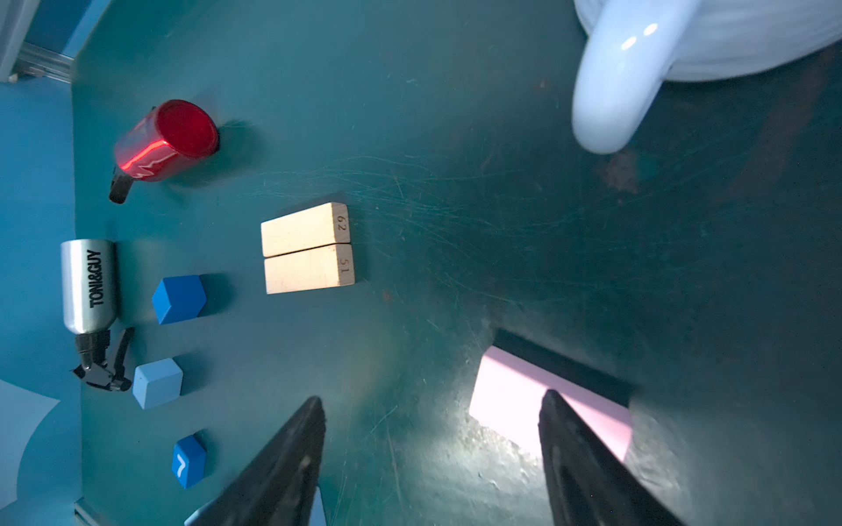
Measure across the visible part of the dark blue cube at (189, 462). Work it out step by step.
True size ≈ 4.1 cm
Endpoints: (176, 442), (200, 479)
Apparent size = √((200 − 176)² + (479 − 442)²) = 44 px
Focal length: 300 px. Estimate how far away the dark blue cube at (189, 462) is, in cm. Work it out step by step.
Distance = focal length × true size ÷ apparent size = 300 × 4.1 ÷ 44 = 28.0 cm
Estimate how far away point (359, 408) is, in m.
0.193
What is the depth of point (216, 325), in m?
0.282
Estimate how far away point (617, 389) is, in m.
0.124
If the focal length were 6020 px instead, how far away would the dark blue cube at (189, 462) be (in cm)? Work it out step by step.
Distance = focal length × true size ÷ apparent size = 6020 × 4.1 ÷ 44 = 561.0 cm
